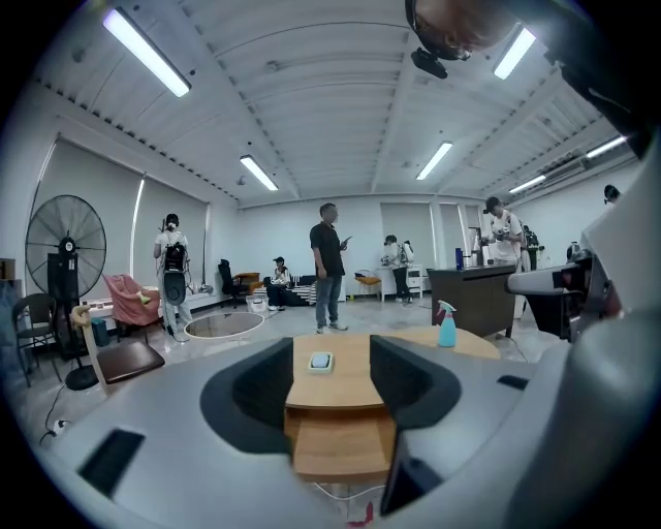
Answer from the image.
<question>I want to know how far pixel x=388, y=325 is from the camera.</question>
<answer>190 centimetres</answer>
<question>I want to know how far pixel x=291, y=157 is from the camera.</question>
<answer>241 centimetres</answer>
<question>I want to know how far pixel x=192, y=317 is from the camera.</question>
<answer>217 centimetres</answer>
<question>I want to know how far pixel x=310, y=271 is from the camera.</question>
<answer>383 centimetres</answer>
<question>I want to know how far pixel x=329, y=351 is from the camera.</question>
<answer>62 centimetres</answer>
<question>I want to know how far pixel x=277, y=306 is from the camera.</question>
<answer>298 centimetres</answer>
